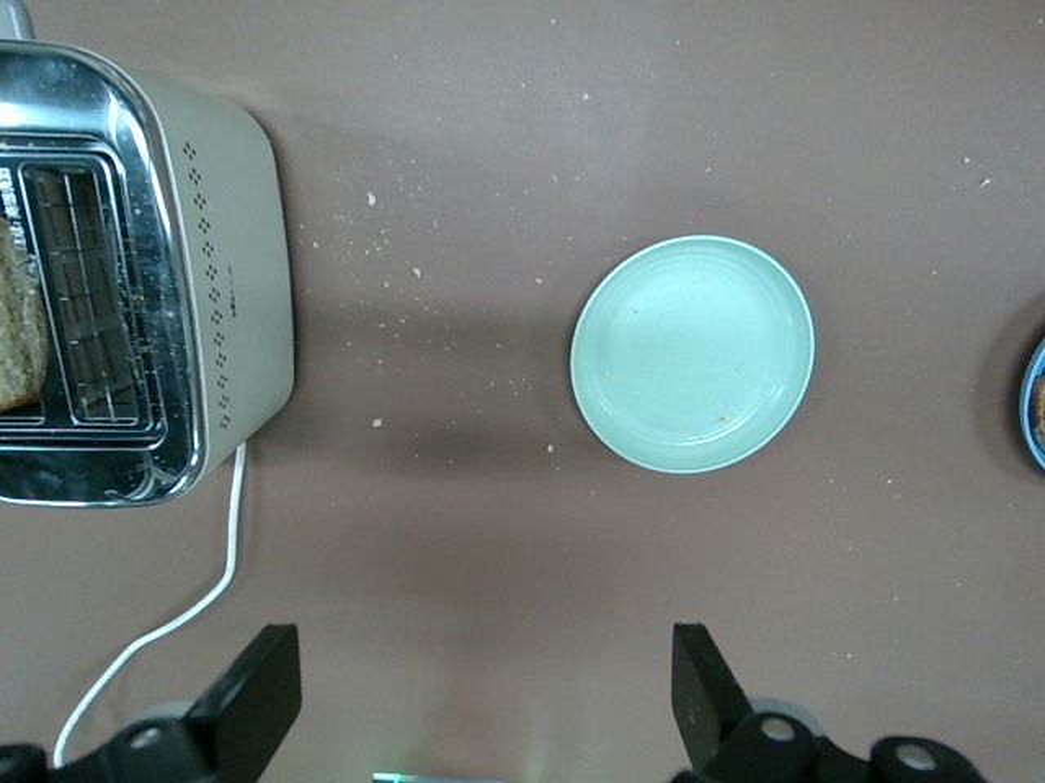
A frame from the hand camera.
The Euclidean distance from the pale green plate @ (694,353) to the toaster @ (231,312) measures 35.4 centimetres.
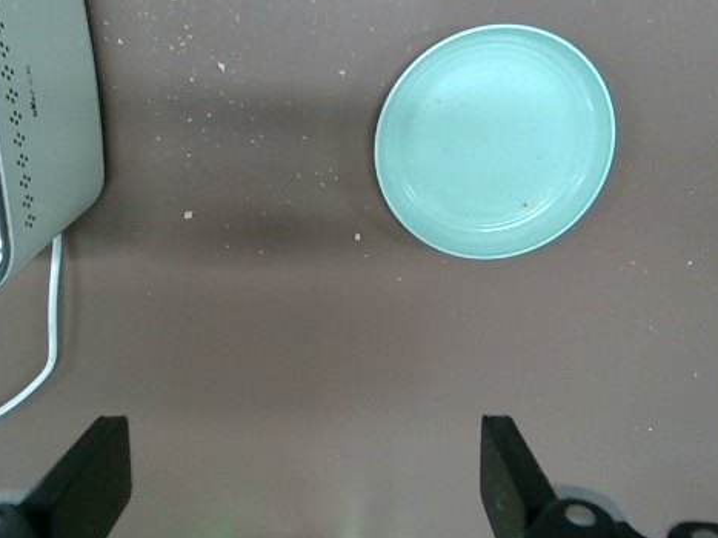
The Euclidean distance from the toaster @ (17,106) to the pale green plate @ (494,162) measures 36.3 centimetres.
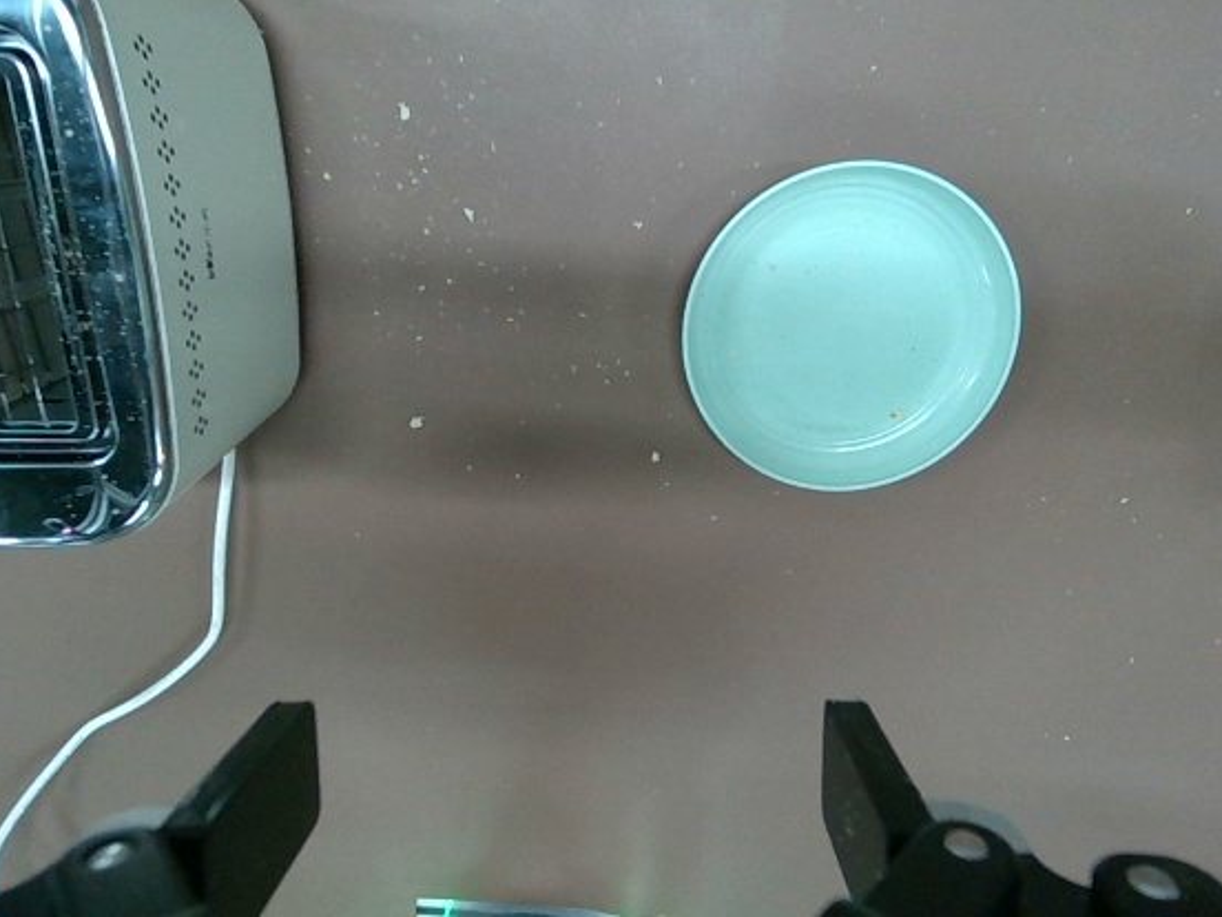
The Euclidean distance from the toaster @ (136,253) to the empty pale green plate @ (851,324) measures 37.7 centimetres.
